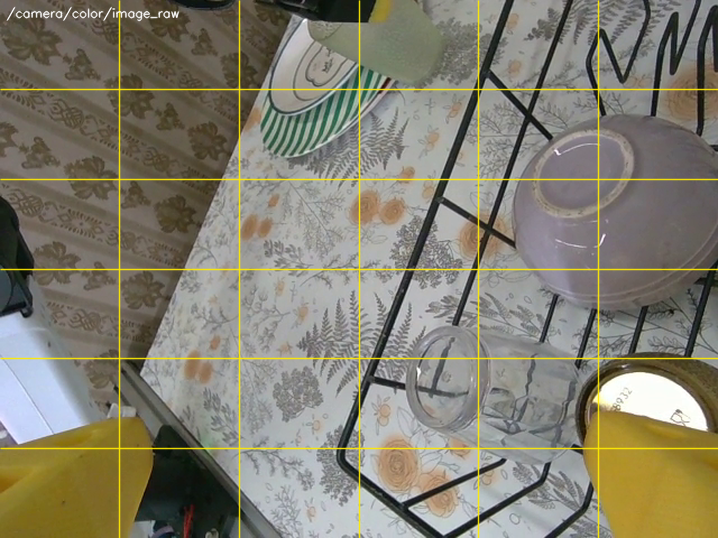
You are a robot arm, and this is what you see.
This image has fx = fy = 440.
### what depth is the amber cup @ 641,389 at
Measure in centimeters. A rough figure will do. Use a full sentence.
From the viewpoint of this photo, the amber cup @ 641,389 is 17 centimeters away.

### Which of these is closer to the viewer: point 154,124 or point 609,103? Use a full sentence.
In this photo, of point 154,124 and point 609,103, the one closer to the camera is point 609,103.

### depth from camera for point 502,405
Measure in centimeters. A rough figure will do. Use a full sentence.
Seen from the camera, point 502,405 lies at a depth of 22 centimeters.

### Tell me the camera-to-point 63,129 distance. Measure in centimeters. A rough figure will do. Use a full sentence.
From the viewpoint of this photo, point 63,129 is 63 centimeters away.

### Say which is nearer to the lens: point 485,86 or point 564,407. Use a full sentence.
Of point 485,86 and point 564,407, the camera is closer to point 564,407.

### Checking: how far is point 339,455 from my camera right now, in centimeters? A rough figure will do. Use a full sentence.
The z-distance from the camera to point 339,455 is 24 centimeters.

